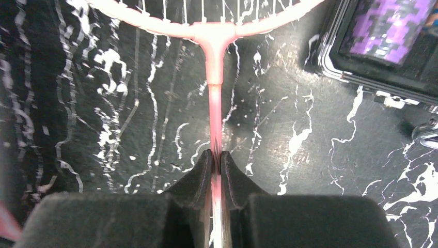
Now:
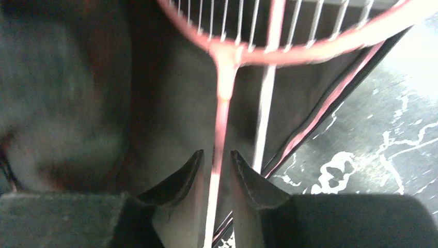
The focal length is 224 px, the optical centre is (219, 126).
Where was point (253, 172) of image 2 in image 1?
on the gripper
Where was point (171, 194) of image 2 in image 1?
on the gripper
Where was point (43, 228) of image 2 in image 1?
on the gripper
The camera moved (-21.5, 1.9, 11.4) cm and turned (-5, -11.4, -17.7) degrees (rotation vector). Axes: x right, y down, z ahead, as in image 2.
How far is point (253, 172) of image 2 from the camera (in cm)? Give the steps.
In image 1: it moves with the camera, so can't triangulate
Depth by eye ~ 10.4 cm
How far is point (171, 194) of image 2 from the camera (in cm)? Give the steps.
In image 1: it moves with the camera, so can't triangulate
Depth by eye ~ 7.7 cm
